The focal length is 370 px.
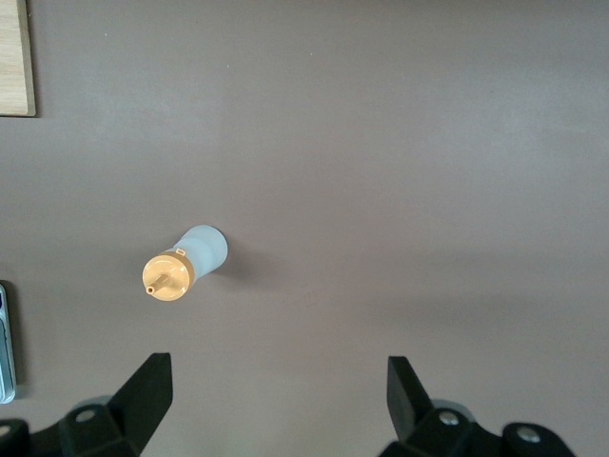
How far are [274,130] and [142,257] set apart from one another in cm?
28.0

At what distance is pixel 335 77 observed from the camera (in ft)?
1.705

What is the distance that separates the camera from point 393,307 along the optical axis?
576 mm

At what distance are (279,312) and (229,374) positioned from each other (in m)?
0.135

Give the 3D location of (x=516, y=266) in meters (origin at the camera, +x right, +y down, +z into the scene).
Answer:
(0.323, 0.056, 0.564)

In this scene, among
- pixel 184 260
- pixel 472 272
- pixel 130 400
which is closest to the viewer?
pixel 130 400

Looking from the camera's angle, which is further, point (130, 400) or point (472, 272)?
point (472, 272)

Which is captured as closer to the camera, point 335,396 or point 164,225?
point 164,225

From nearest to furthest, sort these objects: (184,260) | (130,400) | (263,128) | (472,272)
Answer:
(130,400) < (184,260) < (263,128) < (472,272)

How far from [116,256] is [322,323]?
1.101ft

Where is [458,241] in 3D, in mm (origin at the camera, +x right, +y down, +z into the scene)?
(230, 17, 558)

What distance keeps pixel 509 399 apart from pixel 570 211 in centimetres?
31.7

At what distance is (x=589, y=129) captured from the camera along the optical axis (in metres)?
0.530

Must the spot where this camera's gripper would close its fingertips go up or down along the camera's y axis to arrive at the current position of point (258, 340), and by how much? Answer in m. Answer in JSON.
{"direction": "down", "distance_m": 0.116}

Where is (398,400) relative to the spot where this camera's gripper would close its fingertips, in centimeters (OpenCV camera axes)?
(4.3, 0.0, -3.5)

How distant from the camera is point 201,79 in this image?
0.521 metres

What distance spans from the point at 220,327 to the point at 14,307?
329mm

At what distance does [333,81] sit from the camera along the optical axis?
1.709 ft

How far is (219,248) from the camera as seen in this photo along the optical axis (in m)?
0.515

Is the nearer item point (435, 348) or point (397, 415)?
point (397, 415)

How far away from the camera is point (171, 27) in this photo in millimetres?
510

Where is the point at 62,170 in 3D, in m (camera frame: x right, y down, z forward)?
(-0.365, -0.088, 0.545)

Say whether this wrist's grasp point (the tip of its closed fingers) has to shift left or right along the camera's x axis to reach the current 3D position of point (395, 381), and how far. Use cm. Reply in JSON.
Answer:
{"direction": "right", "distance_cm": 4.3}

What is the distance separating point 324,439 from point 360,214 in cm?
38.4

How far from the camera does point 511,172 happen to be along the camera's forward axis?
54.0 cm

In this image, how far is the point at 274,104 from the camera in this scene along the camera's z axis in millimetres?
527

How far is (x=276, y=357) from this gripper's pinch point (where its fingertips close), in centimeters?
45.3
